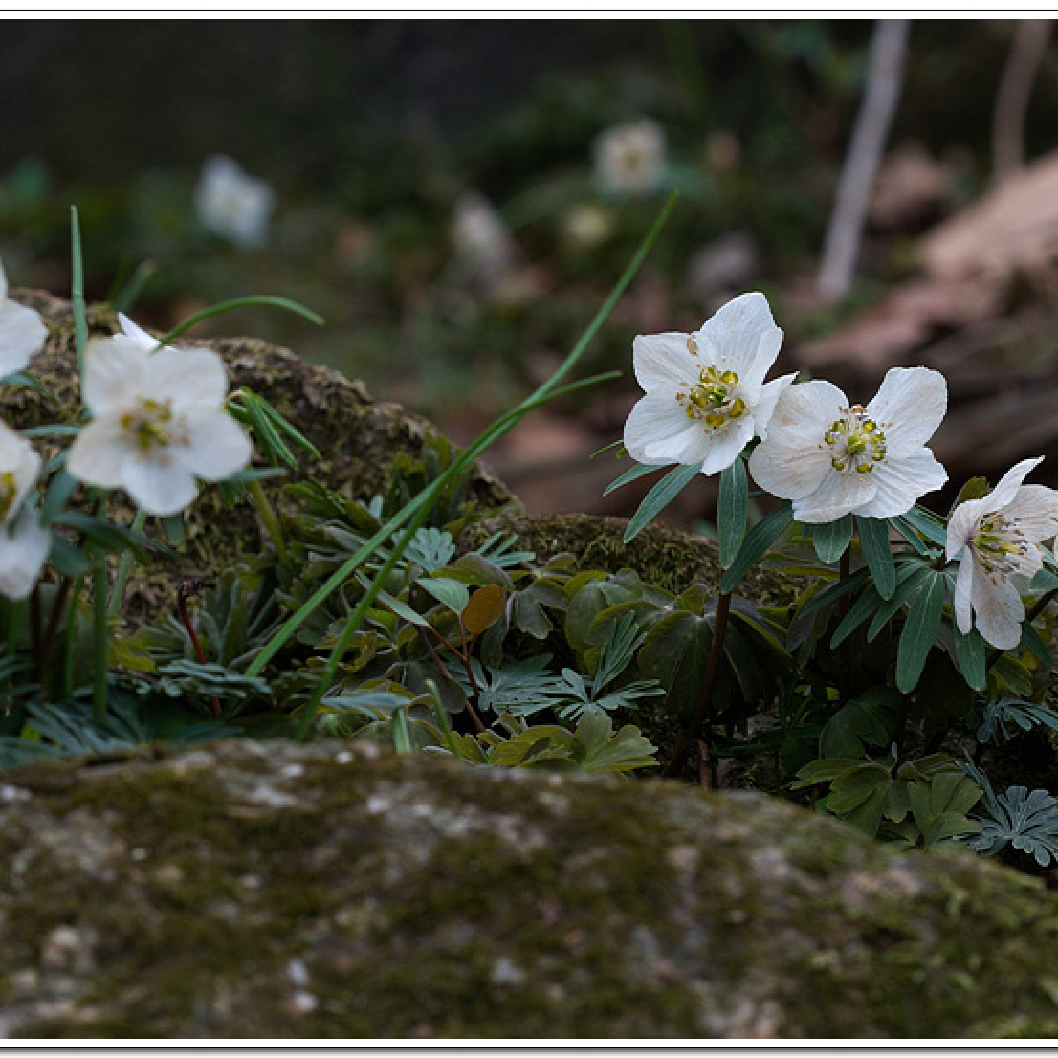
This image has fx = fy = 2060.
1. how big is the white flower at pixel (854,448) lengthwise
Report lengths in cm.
Approximately 2.3 cm.
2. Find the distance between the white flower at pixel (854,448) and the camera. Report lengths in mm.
237 mm from the camera.
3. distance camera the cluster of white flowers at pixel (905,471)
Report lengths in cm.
It's 23.9 cm away.
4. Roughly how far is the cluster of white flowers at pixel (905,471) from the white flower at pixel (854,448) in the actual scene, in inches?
Approximately 0.3 in.
